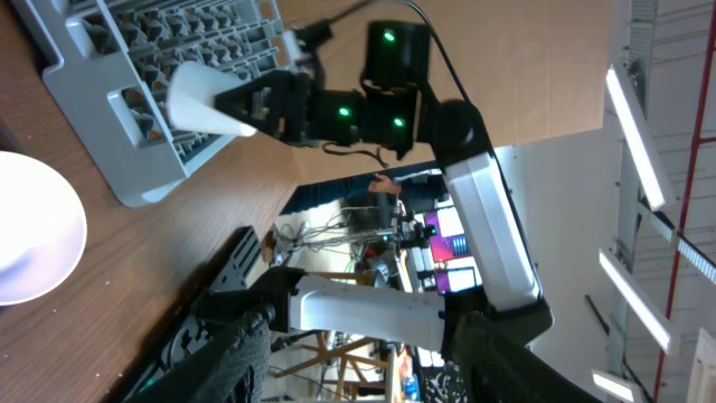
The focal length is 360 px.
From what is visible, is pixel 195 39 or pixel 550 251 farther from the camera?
pixel 550 251

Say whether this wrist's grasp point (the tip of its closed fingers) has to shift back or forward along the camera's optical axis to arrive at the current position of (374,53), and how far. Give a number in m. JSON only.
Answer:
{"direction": "forward", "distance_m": 0.256}

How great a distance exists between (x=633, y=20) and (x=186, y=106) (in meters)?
3.562

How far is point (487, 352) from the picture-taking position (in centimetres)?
7.4

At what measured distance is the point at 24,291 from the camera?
11.38 inches

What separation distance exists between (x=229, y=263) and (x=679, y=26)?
3.429 m

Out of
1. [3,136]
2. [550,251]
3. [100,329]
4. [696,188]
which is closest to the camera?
[3,136]

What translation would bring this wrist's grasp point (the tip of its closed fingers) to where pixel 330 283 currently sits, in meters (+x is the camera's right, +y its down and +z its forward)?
(-0.040, 0.076, 0.395)

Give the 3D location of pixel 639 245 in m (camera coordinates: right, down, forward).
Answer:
(2.571, 0.401, 3.319)

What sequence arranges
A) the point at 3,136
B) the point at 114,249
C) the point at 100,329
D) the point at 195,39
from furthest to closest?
1. the point at 195,39
2. the point at 114,249
3. the point at 100,329
4. the point at 3,136

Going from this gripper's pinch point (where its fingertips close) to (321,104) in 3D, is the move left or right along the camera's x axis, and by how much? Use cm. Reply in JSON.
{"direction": "left", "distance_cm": 3.9}

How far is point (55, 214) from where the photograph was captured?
0.331 metres

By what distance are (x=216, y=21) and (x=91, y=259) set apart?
17.95 inches

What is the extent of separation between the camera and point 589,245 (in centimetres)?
363.1

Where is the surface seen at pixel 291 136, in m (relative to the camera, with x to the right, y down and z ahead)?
(-0.070, -0.067, 0.368)

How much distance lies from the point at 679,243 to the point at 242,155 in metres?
3.788

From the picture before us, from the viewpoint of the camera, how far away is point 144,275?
453 mm

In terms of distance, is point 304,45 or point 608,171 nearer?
point 304,45

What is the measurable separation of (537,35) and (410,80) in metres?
0.600

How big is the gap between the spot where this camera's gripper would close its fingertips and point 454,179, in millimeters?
293

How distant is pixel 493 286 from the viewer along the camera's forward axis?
1.318 ft

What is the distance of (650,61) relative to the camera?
8.731 feet

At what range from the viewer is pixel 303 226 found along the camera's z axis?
2.757m

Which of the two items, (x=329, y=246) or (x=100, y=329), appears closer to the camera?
(x=100, y=329)

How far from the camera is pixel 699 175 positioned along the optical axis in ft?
9.544

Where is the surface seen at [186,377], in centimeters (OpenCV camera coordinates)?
(-3.0, 3.1, 6.3)

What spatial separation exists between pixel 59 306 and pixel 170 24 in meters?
0.406
